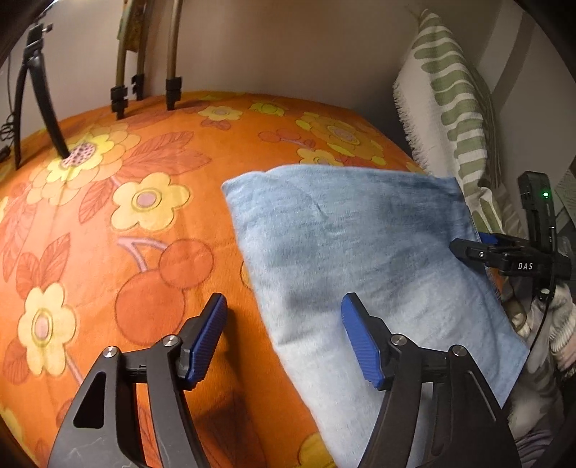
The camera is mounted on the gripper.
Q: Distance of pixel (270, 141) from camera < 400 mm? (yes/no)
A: Yes.
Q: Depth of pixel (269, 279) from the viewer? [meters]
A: 0.113
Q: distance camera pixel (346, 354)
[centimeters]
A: 9.8
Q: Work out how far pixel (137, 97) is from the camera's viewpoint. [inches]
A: 9.8
